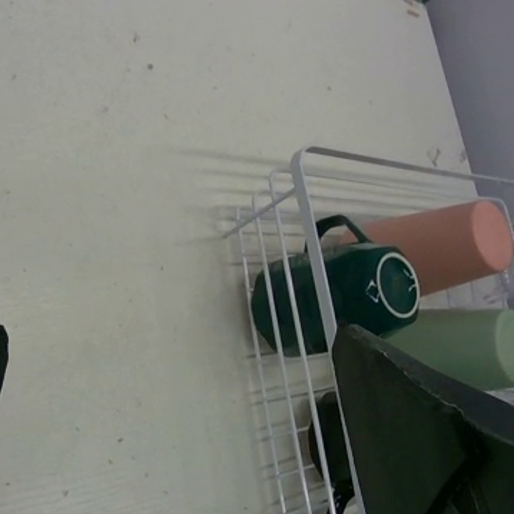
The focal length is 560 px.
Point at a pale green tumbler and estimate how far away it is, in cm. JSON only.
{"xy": [483, 348], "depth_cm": 42.2}
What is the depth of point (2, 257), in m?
0.371
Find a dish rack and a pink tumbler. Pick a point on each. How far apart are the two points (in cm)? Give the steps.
Dish rack: at (324, 182), depth ≈ 59.2 cm
Pink tumbler: at (461, 244), depth ≈ 44.2 cm
Offset across the image ≈ 10.4 cm
Depth offset = 59.2 − 44.2 = 15.0 cm
Straight-line distance = √(offset across the image² + depth offset²) = √(10.4² + 15.0²) = 18.3 cm
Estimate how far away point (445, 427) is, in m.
0.087
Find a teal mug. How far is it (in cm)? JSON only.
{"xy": [372, 279], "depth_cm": 38.0}
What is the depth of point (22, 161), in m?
0.396
